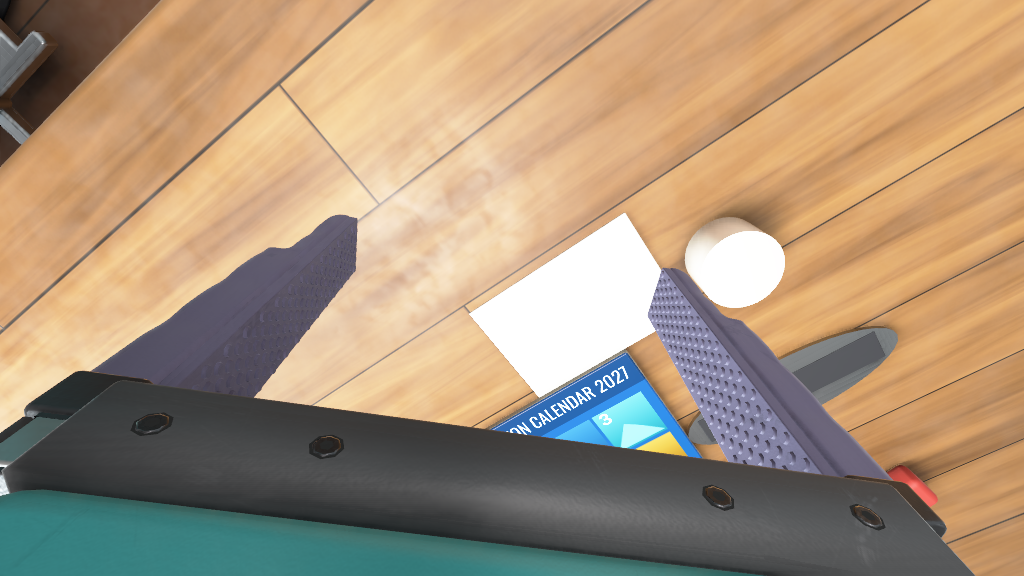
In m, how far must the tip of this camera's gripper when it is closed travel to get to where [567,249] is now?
0.310

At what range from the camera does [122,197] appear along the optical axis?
0.490 metres

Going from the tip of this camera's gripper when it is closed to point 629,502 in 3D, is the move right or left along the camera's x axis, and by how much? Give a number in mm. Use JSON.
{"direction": "right", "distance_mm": 18}

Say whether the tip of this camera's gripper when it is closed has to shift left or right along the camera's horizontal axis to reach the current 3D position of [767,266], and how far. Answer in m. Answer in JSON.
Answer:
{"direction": "right", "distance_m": 0.247}

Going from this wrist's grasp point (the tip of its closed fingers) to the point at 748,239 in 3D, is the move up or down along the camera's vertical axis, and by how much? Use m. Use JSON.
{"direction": "up", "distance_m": 0.037}

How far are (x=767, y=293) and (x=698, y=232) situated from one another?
0.292 feet

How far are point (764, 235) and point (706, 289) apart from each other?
7.2 centimetres

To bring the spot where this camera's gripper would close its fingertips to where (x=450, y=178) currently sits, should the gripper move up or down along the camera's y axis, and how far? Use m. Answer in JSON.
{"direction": "up", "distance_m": 0.101}

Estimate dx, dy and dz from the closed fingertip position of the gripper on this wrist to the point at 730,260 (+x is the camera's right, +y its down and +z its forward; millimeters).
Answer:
(210, -18, 255)

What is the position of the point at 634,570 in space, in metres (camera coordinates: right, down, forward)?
(0.015, 0.034, 0.059)

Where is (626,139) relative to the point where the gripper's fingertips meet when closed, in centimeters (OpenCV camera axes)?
(11.2, -13.5, 25.9)

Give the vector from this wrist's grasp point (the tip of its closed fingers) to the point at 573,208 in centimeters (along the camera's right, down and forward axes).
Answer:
(6.4, -7.3, 28.6)

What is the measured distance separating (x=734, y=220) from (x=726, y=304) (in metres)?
0.084

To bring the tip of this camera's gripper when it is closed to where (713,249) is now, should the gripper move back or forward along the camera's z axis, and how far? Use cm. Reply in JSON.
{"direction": "forward", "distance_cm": 25.1}

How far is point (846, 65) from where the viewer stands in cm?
44.0

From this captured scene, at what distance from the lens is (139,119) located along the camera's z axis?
18.09 inches

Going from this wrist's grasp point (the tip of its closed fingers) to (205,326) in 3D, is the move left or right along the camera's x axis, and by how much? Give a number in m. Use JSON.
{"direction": "left", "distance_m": 0.068}

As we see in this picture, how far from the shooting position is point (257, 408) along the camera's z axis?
0.243 feet

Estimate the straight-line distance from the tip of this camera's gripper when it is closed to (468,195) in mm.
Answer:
297

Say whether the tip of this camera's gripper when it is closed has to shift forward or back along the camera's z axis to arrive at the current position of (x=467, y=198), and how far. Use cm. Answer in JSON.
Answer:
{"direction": "forward", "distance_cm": 28.2}
